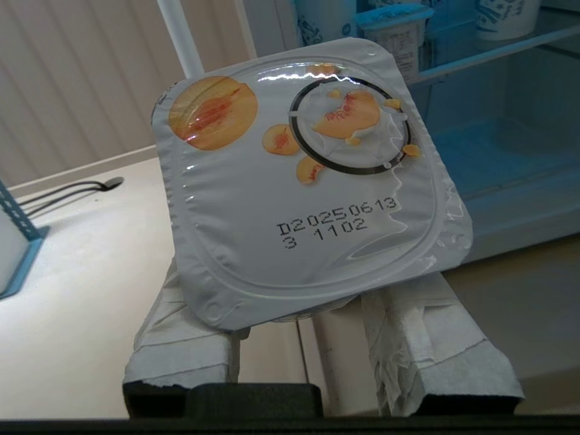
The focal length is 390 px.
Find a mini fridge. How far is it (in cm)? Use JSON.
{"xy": [531, 101], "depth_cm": 50.8}
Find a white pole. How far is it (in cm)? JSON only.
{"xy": [190, 55], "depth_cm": 63.2}
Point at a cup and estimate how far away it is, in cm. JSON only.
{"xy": [510, 22], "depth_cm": 38.8}
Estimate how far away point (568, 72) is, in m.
0.436
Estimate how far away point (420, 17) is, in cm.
33.9
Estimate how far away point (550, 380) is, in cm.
33.8
